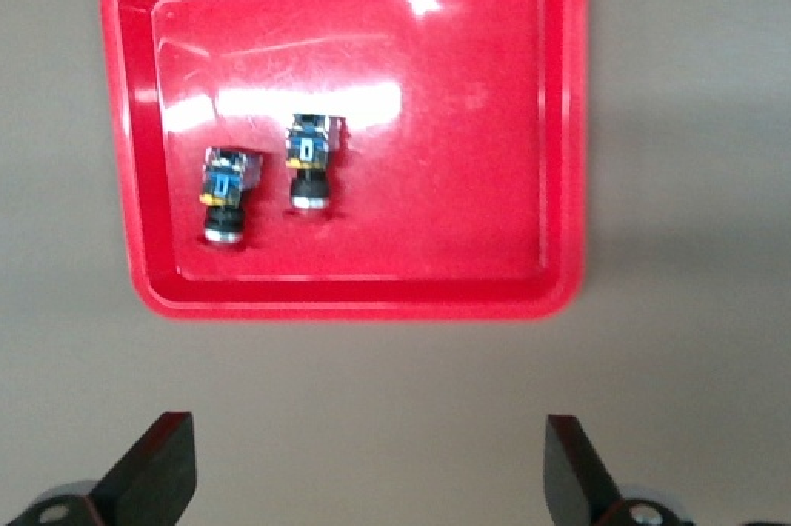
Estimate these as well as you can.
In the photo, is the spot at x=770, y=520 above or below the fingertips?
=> Below
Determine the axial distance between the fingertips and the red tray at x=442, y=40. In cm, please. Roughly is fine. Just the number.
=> 28
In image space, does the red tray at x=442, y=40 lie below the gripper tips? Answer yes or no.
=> No
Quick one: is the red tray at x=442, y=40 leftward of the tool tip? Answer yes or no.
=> No
